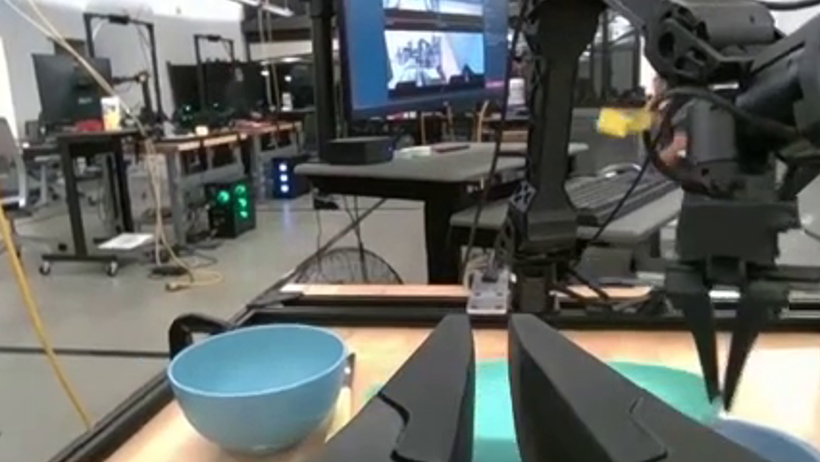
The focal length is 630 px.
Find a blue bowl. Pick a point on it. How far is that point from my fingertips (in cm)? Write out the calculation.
Where the fingertips would meet: at (482, 335), depth ≈ 11.0 cm
Blue bowl: at (241, 409), depth ≈ 47.9 cm
Forward = object depth - fingertip depth = 47.9 - 11.0 = 36.9 cm
Right of the fingertips ≈ -15.1 cm
Down from the fingertips ≈ 12.2 cm
Distance = √(forward² + right² + down²) = √(36.9² + (-15.1)² + 12.2²) = 41.7 cm
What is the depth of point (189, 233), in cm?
493.3
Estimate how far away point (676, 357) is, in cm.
68.1
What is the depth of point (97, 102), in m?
4.784
